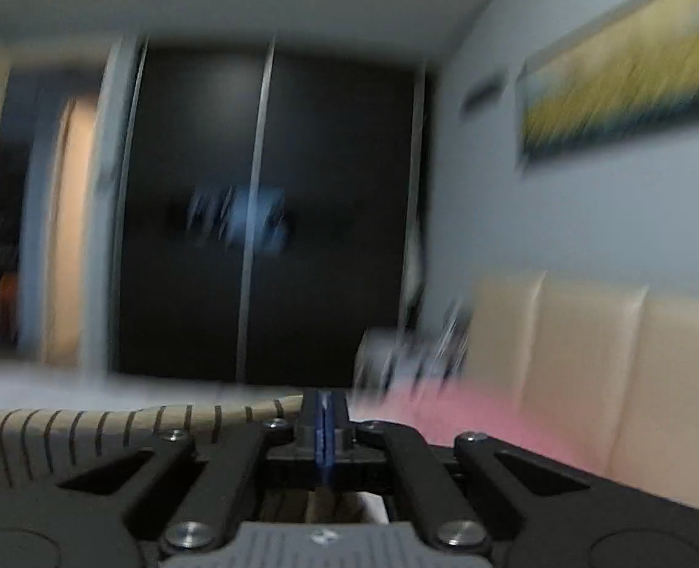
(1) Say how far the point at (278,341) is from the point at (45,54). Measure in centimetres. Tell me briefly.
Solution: From the point at (278,341) to the point at (45,54) it is 224.0 centimetres.
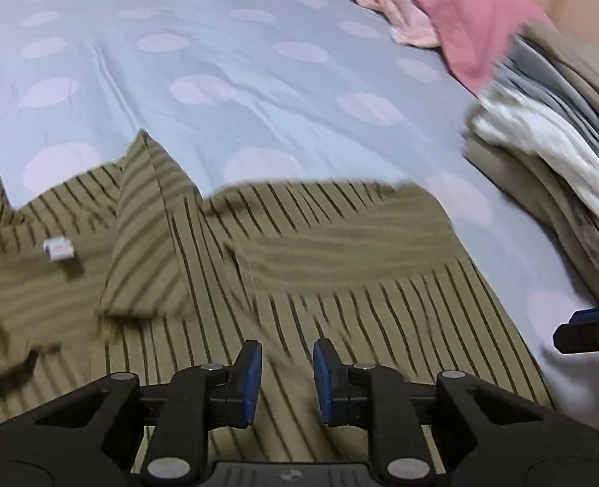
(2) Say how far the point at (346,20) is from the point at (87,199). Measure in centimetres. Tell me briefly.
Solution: From the point at (346,20) to the point at (87,199) it is 57.0 centimetres.
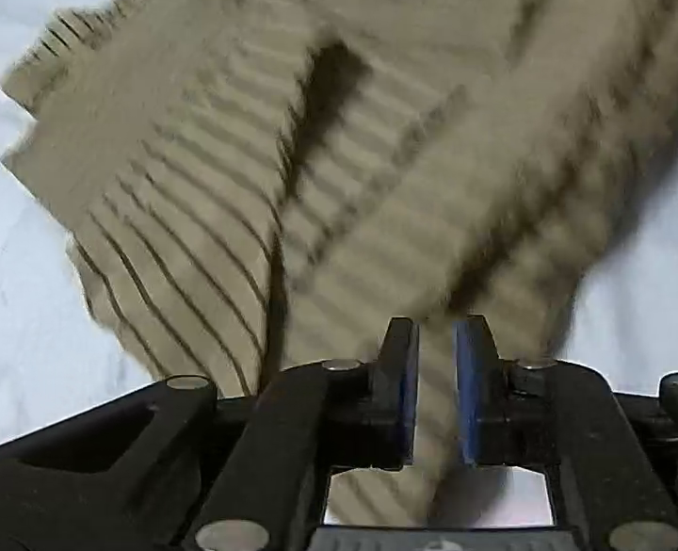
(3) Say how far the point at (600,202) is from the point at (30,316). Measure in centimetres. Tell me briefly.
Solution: From the point at (600,202) to the point at (30,316) it is 30.9 centimetres.
